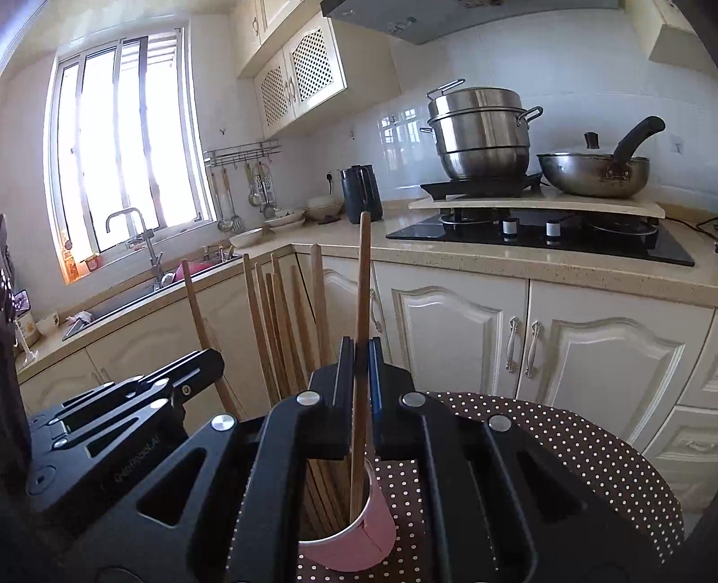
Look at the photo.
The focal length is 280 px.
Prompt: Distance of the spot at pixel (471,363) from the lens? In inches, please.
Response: around 24.0in

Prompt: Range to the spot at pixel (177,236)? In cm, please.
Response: around 118.2cm

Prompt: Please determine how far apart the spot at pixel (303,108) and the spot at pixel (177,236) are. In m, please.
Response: around 0.880m

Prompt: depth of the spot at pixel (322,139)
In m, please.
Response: around 1.520m

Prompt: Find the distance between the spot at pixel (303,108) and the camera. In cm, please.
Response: around 108.0cm

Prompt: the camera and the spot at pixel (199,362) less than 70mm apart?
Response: nope

